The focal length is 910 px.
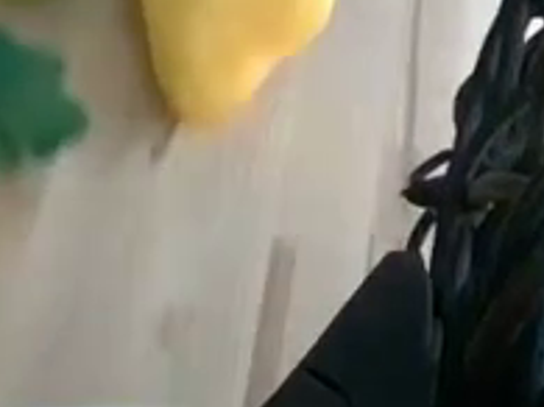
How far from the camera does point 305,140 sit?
381 mm

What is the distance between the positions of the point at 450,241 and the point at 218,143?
27.0cm

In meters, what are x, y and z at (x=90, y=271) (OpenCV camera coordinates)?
(-0.060, 0.023, 0.317)

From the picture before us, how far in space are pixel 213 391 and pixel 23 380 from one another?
0.210 feet

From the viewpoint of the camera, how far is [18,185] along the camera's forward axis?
315 millimetres

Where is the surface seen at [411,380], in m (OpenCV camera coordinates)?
(0.011, 0.014, 0.073)

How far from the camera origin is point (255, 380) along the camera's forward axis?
1.092 ft

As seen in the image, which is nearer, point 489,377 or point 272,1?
point 489,377

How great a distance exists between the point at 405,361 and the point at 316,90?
322mm

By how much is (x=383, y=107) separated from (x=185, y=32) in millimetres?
117

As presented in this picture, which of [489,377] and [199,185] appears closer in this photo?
[489,377]

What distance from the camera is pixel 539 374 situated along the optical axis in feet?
0.242

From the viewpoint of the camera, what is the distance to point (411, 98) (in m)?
0.420

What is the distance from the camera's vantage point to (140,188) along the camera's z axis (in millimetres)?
337

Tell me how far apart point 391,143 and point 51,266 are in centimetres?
16.4

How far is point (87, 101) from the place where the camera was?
338 millimetres

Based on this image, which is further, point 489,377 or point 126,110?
point 126,110

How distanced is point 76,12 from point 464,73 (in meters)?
0.195

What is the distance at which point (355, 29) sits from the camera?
1.368ft

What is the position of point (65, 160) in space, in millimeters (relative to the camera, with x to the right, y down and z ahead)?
(-70, -15, 326)

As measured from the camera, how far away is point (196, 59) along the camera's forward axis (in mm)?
328
